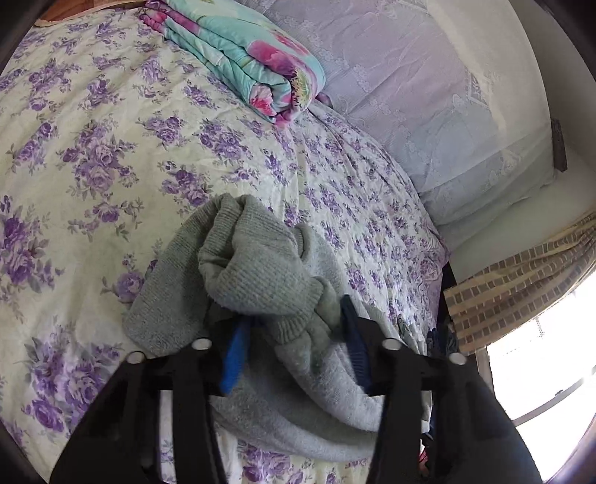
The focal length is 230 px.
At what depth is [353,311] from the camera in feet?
0.34

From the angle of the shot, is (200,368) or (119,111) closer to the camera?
(200,368)

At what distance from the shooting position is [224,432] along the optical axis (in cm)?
10.7

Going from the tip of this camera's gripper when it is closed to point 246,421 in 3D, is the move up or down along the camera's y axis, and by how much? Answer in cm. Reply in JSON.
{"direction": "down", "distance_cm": 6.2}

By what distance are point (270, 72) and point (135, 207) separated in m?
0.33

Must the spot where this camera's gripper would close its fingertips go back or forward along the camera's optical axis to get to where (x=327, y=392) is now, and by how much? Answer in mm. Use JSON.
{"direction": "back", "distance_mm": 35}

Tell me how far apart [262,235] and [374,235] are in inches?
21.83

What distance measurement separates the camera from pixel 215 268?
9.9 cm

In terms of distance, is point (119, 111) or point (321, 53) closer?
point (119, 111)

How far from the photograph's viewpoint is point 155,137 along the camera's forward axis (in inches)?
6.60

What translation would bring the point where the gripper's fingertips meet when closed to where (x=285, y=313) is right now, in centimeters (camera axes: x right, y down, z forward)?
(-0.4, -0.6, -3.6)

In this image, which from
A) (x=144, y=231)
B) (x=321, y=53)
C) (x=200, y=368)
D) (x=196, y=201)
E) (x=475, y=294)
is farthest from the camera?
(x=475, y=294)

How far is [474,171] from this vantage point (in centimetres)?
70.8

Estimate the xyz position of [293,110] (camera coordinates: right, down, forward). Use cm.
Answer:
(-0.2, -23.6, 35.4)

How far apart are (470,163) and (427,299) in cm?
60.8

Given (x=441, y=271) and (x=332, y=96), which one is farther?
(x=441, y=271)

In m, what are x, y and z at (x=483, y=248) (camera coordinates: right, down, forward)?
(0.999, 0.017, 0.912)

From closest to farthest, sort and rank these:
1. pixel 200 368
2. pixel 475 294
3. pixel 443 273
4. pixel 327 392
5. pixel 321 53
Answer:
pixel 200 368, pixel 327 392, pixel 321 53, pixel 475 294, pixel 443 273

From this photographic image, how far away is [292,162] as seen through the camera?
14.91 inches

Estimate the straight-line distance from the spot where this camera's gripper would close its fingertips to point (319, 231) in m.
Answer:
0.24

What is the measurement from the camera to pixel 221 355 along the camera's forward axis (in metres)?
0.07

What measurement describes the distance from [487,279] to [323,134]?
0.89 m

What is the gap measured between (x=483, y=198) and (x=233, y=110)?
1.11 meters

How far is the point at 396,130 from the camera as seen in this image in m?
0.69

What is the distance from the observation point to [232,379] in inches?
2.79

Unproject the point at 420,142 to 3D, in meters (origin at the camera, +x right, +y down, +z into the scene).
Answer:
(0.459, -0.374, 0.686)

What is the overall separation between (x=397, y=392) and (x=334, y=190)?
0.48 metres
